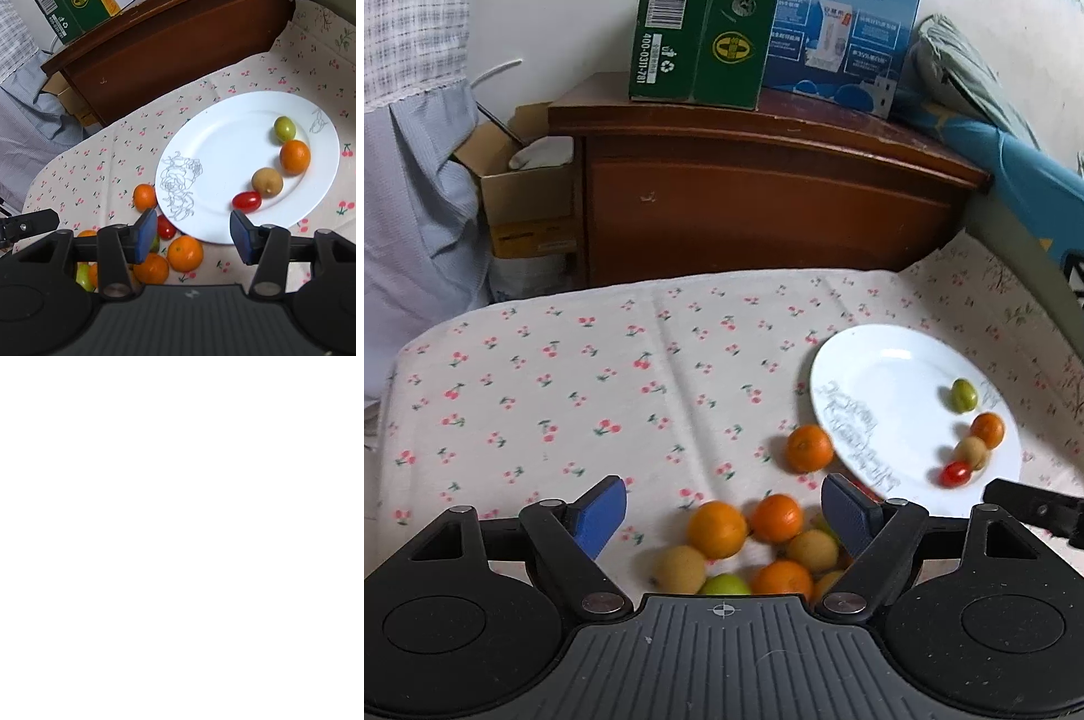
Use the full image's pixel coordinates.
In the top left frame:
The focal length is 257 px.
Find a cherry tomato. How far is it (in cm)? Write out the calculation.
Pixel: (246, 201)
Endpoints: (232, 206), (261, 198)
Apparent span = √((261 - 232)² + (206 - 198)²) = 30 px
Actual span ≈ 2.7 cm
Depth = focal length · actual span / apparent span = 257 · 2.7 / 30 = 23.1 cm
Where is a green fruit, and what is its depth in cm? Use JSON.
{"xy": [285, 128], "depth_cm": 25.0}
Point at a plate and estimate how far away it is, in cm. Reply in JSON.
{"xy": [229, 129], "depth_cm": 31.3}
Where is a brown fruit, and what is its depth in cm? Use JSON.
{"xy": [267, 182], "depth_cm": 21.3}
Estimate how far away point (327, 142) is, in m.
0.226
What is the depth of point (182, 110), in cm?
38.9
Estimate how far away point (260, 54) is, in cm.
39.2
